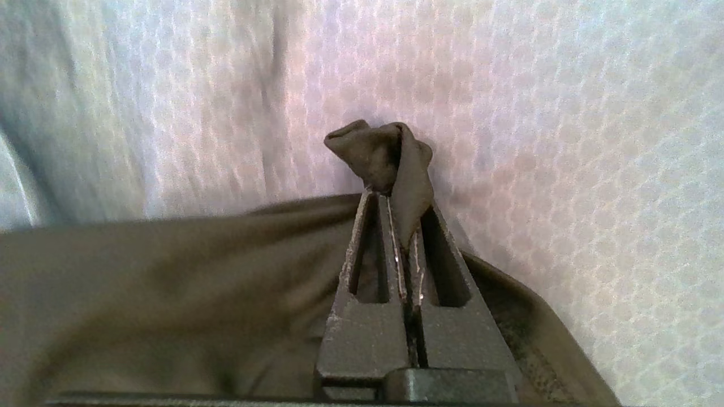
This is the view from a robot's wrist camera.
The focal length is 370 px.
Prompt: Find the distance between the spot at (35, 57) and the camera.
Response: 14.1 centimetres

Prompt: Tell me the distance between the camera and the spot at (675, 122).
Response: 12.4 centimetres

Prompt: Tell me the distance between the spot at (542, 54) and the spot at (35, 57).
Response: 19.1 centimetres

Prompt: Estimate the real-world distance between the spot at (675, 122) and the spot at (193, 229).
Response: 17.4 centimetres

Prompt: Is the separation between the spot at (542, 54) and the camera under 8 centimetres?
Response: No

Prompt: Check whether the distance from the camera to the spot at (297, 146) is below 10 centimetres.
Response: No

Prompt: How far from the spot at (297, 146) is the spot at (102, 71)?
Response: 8.5 centimetres

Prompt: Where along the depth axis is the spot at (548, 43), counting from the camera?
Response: 12.6 centimetres

